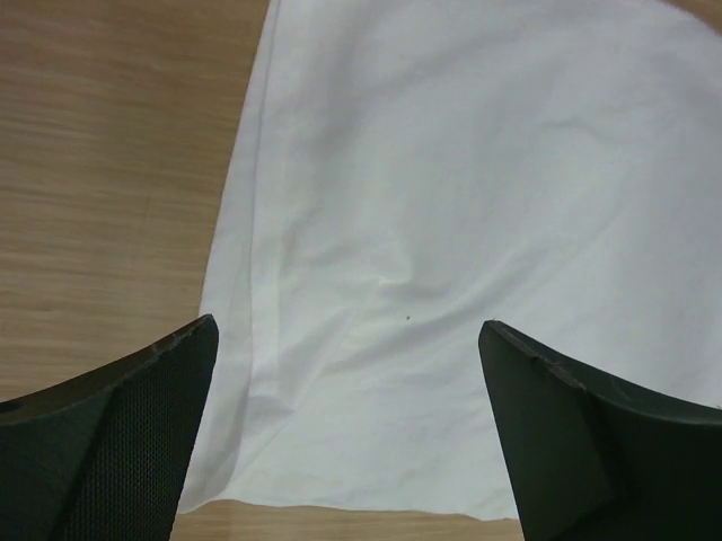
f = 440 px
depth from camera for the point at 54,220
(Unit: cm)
29.9 centimetres
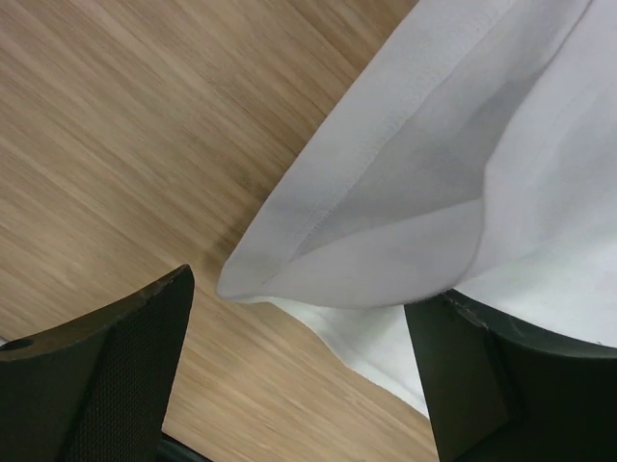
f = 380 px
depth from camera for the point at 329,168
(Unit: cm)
13.4 centimetres
